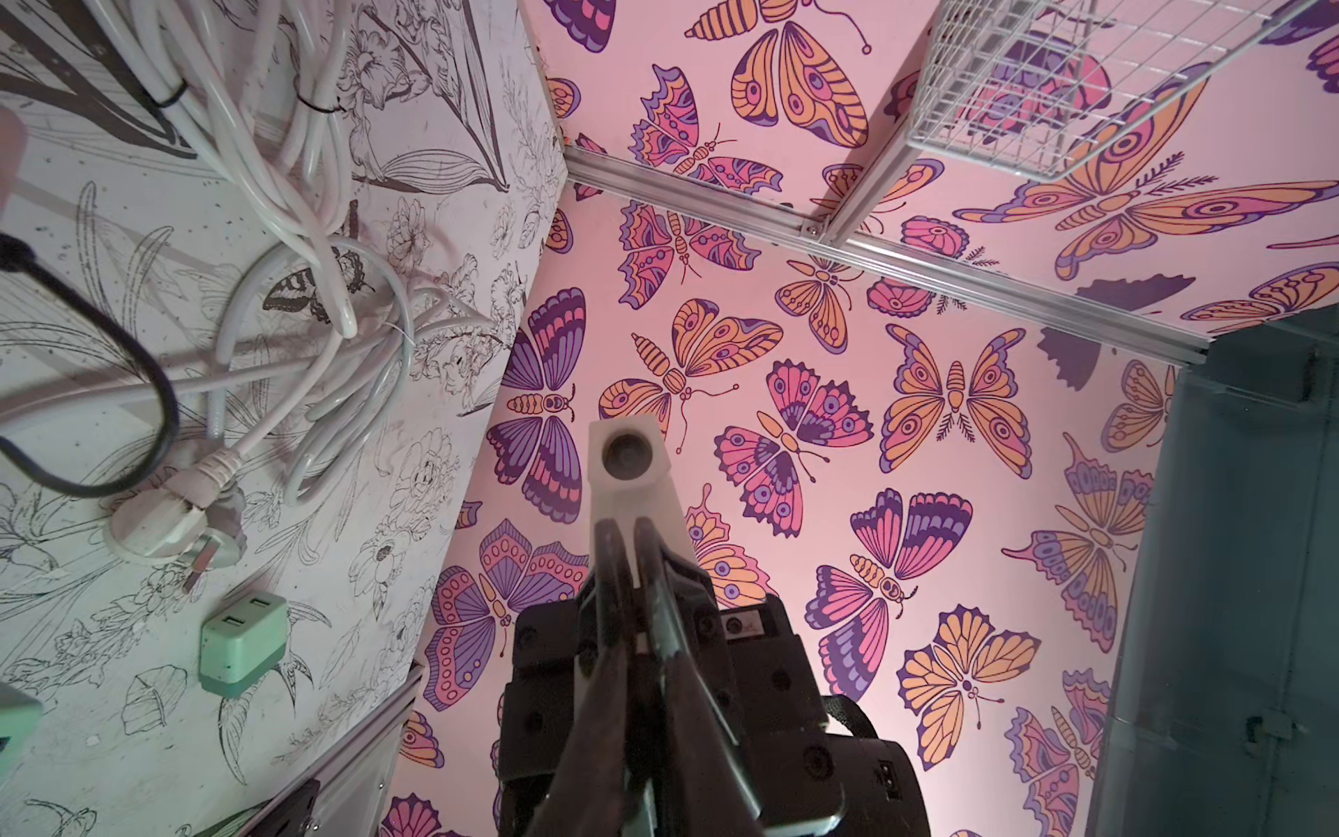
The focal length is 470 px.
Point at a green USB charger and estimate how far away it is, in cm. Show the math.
Pixel: (244, 637)
Edges: (220, 613), (266, 672)
Apparent span = √((266 - 220)² + (672 - 613)²) = 75 px
True span ≈ 4.8 cm
Depth = focal length · true span / apparent span = 470 · 4.8 / 75 = 30.1 cm
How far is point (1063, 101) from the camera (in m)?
0.407
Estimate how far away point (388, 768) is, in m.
0.636
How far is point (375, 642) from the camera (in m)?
0.515
